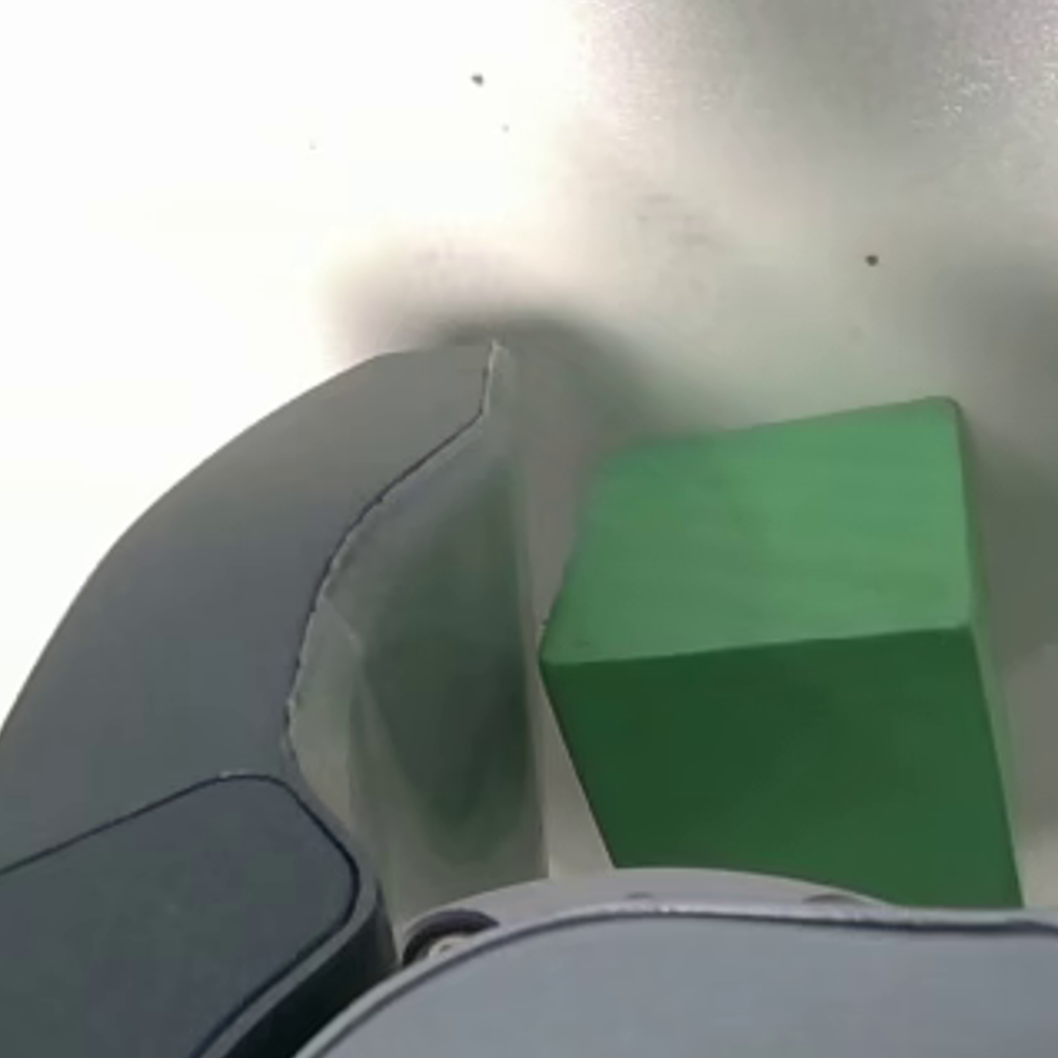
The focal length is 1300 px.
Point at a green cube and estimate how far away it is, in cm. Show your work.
Pixel: (776, 667)
Edges: (554, 704), (986, 650)
Span in pixels = √((986 − 554)² + (704 − 650)²) = 435 px
Real span ≈ 3.9 cm
Depth = focal length × real span ÷ span in pixels = 1300 × 3.9 ÷ 435 = 11.7 cm
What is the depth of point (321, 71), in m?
0.14
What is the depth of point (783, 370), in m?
0.14
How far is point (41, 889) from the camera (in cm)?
7.1
